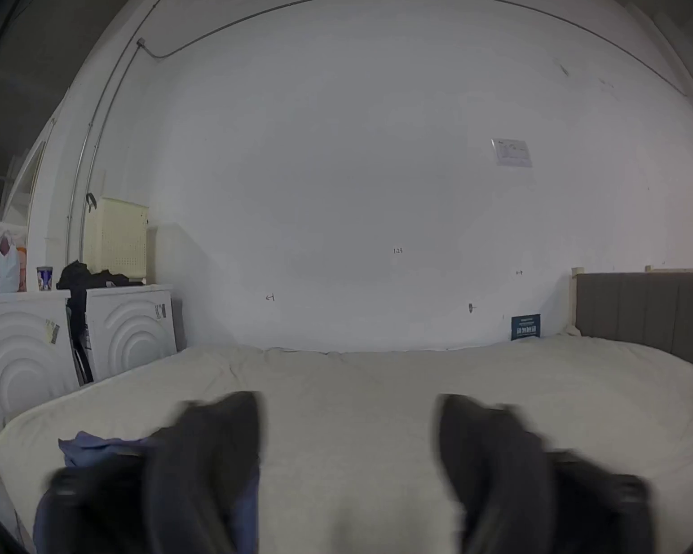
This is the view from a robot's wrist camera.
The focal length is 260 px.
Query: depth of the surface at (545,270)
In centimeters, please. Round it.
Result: Roughly 104 centimetres.
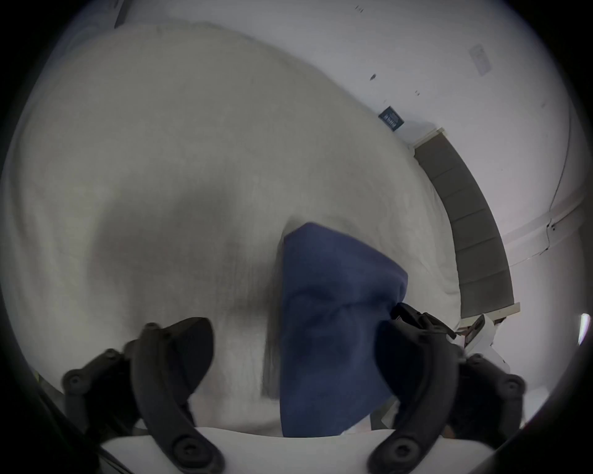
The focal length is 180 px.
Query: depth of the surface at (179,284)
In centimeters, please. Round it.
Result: Roughly 10 centimetres.
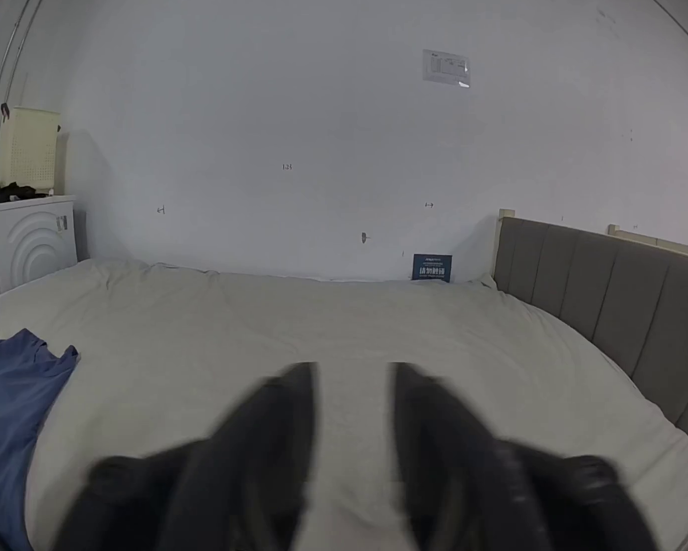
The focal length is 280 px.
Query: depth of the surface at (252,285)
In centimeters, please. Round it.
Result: Roughly 103 centimetres.
